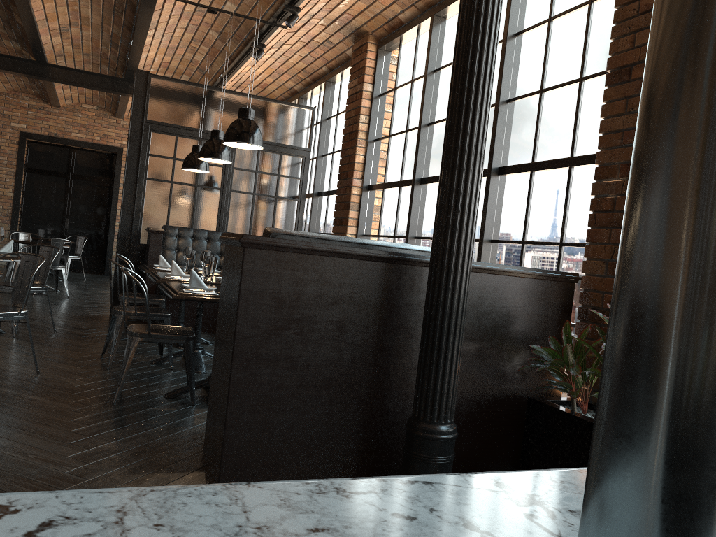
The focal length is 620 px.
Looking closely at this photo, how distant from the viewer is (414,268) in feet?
10.3

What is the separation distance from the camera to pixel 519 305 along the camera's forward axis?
3.41 metres

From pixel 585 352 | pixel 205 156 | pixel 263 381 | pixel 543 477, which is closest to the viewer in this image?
pixel 543 477

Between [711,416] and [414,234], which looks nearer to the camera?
[711,416]

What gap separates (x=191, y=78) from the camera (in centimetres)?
1007

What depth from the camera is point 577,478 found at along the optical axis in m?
0.71

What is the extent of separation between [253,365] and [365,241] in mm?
867

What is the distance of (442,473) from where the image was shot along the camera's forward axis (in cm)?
288

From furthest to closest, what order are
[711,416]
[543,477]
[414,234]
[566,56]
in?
[414,234] > [566,56] > [543,477] > [711,416]

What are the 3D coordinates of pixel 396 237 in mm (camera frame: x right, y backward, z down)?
(384, -6253, -314)

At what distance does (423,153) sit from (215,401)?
3.56 metres

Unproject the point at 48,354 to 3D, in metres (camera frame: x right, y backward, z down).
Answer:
(-2.57, -5.15, 0.72)

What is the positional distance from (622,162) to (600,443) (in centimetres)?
346

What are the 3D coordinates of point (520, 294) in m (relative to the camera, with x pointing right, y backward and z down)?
(0.89, -3.41, 0.14)

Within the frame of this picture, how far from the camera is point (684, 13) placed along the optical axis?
262mm

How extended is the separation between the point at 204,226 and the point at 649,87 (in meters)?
8.17

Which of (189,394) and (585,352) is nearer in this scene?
(585,352)

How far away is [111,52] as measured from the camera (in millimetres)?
9006

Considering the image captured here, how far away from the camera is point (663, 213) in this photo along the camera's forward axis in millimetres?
262

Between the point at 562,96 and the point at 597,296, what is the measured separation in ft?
4.93

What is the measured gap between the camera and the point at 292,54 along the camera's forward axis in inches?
333

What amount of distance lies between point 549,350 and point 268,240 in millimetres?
1497

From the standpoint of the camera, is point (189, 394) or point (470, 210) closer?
point (470, 210)
